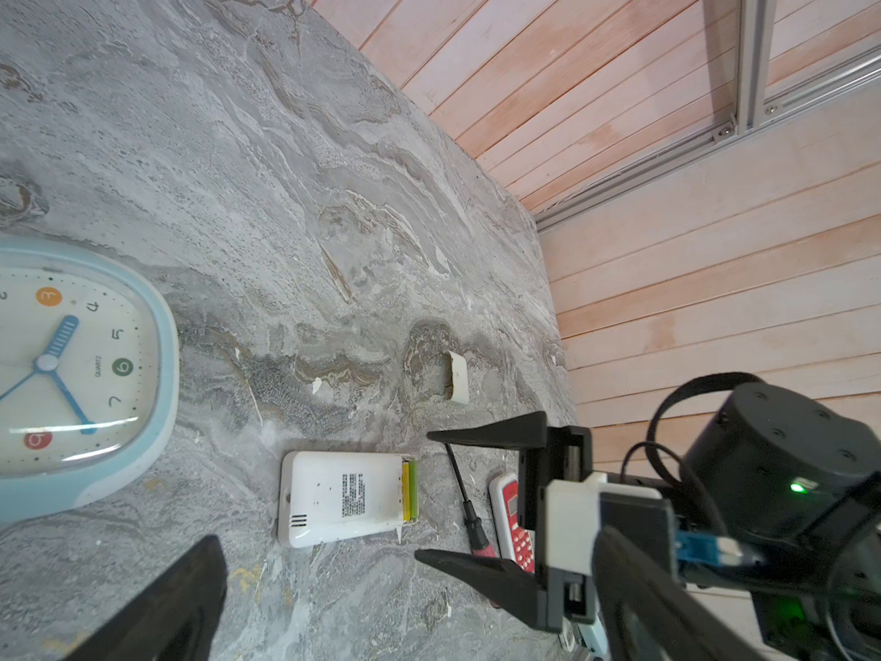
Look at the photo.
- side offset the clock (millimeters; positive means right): -143
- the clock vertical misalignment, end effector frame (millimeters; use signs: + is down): -21
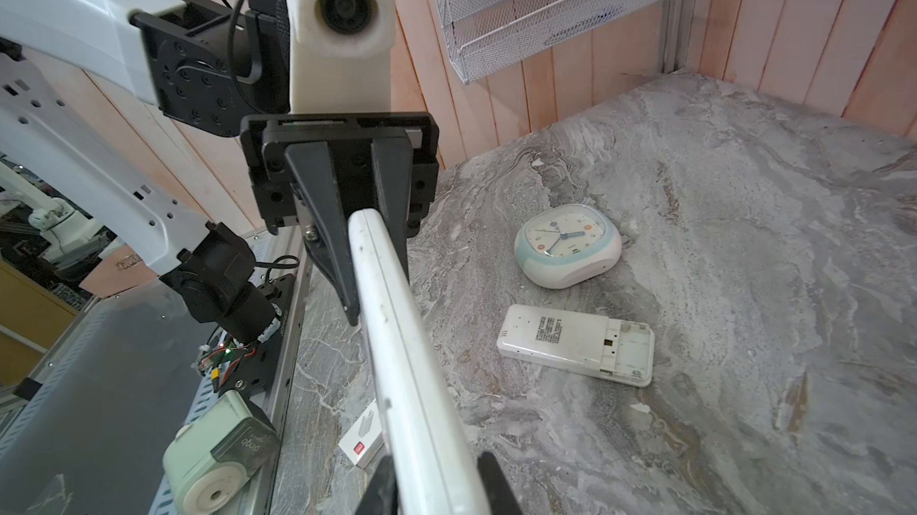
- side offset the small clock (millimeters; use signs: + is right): 141
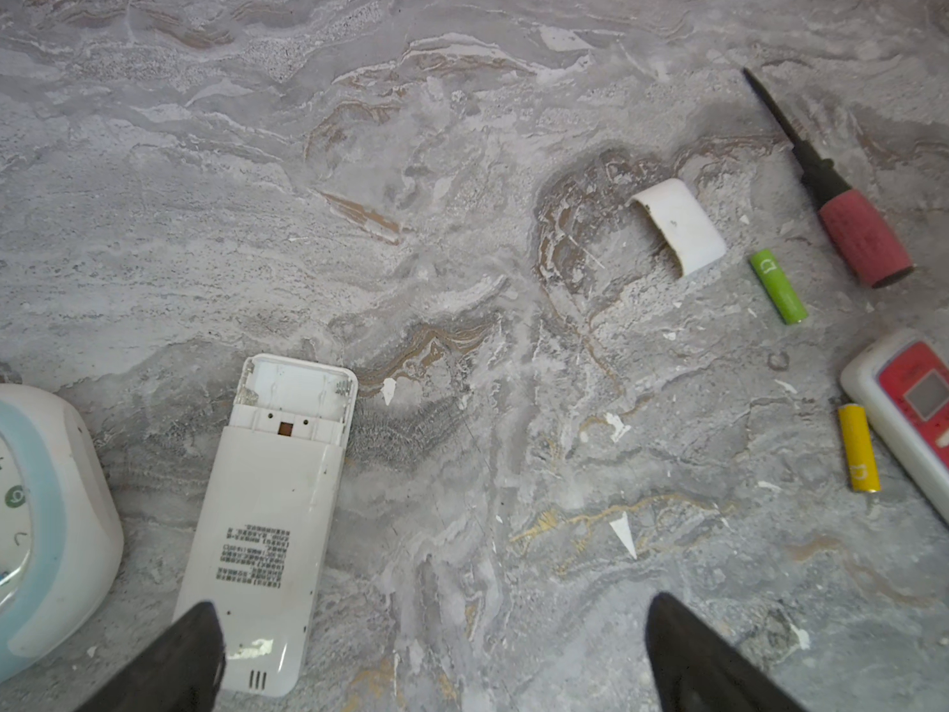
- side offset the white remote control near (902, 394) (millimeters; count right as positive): 248
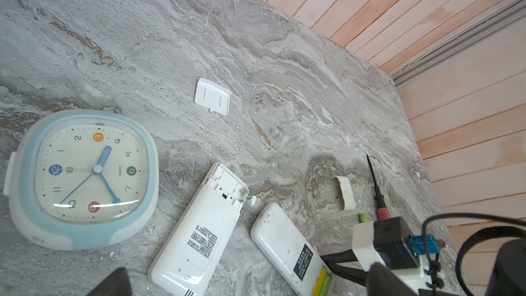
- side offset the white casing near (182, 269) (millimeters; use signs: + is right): -56
